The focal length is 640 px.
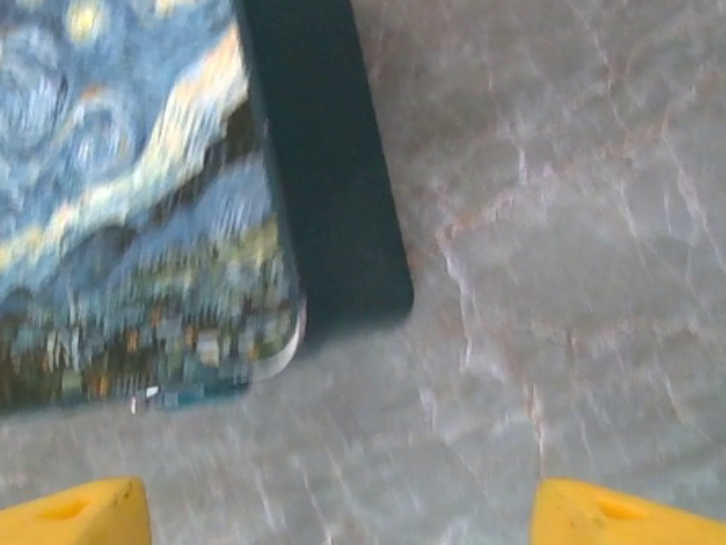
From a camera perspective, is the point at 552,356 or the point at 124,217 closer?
the point at 124,217

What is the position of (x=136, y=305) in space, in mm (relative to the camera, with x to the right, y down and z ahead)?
(-59, 9, 165)

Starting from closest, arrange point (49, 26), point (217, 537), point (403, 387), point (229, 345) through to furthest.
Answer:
point (229, 345) → point (49, 26) → point (403, 387) → point (217, 537)

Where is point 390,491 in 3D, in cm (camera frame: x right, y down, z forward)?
(0.9, 7.4, 21.6)

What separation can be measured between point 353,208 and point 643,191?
0.081 metres

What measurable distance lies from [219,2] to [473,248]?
10.3 cm

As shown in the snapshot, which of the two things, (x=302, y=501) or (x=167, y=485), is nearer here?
(x=302, y=501)

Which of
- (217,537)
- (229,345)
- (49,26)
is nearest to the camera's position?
(229,345)

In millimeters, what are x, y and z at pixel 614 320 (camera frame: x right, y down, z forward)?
(72, 14, 185)

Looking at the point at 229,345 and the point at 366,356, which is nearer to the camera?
the point at 229,345

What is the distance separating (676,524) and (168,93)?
0.140 m

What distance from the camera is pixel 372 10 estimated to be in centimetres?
21.5

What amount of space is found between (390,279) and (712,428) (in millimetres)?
97

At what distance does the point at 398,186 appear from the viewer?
0.213 m

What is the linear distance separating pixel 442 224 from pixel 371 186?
27 mm

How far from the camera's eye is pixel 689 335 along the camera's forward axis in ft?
0.579

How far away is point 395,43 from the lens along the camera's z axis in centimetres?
21.2

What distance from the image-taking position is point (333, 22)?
0.656ft

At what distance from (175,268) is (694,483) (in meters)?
0.151

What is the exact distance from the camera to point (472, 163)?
201mm

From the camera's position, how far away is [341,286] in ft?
0.540

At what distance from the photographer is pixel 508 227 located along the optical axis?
197 millimetres

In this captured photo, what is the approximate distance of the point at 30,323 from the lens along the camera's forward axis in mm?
183
